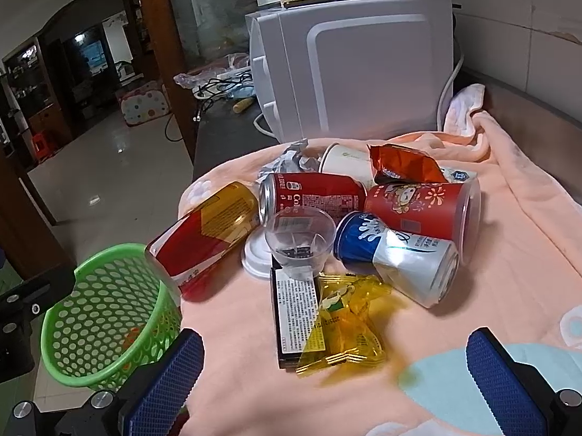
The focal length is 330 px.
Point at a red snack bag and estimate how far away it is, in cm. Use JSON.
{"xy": [402, 164], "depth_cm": 32.3}
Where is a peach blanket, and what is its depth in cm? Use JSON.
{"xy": [571, 303], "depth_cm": 26.4}
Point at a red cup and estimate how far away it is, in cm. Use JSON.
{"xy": [424, 208], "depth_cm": 30.0}
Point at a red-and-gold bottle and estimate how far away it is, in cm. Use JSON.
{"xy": [206, 237], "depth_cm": 32.5}
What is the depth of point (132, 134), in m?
3.148
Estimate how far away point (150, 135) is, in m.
2.988
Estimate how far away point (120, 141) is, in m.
3.061
